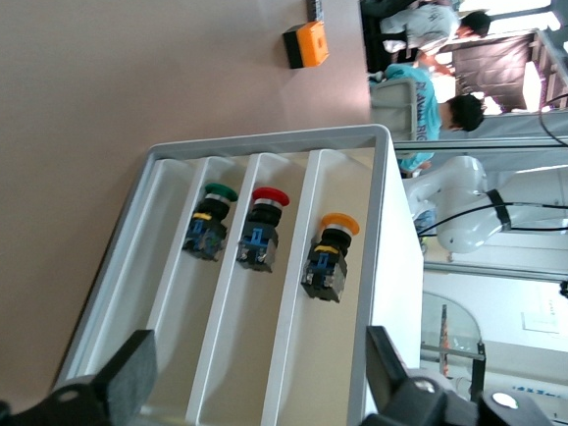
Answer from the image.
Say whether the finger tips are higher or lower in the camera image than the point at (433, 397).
Higher.
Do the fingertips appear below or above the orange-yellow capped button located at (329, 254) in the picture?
Below.
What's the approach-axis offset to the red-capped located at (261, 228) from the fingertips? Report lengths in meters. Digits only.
0.191
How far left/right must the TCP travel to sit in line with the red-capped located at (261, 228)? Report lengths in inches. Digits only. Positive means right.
-0.5
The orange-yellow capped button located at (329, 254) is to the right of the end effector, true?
Yes.
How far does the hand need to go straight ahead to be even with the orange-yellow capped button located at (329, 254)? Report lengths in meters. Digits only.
0.174
